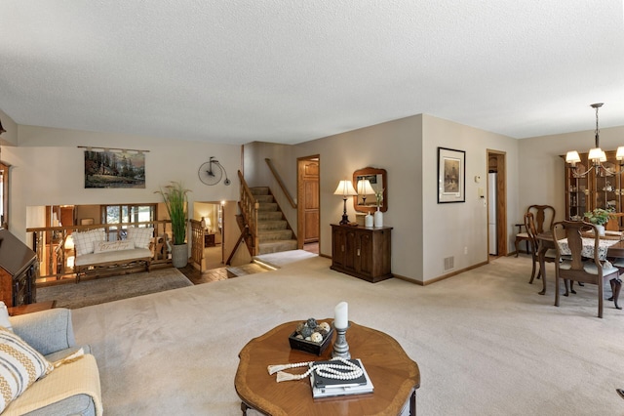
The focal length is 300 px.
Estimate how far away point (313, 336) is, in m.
1.656
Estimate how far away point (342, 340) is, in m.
1.557
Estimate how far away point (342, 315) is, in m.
1.537
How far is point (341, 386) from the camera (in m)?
1.303
